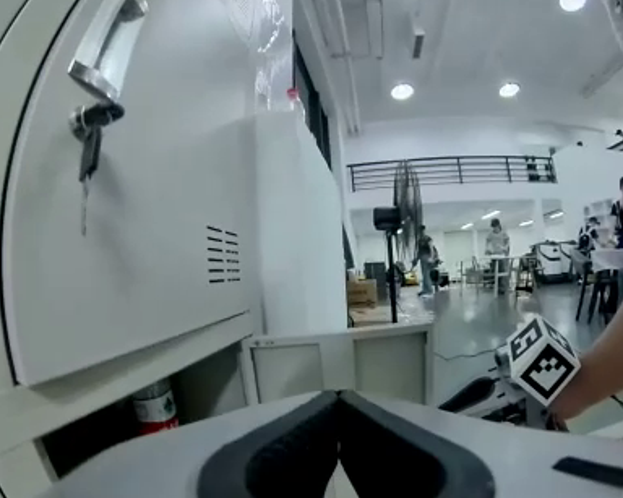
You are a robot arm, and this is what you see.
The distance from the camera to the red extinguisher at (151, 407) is 0.3 meters.
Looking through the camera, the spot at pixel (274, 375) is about 0.3 meters away.
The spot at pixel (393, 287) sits 1.5 meters from the camera.
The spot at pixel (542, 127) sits 4.6 meters from the camera.
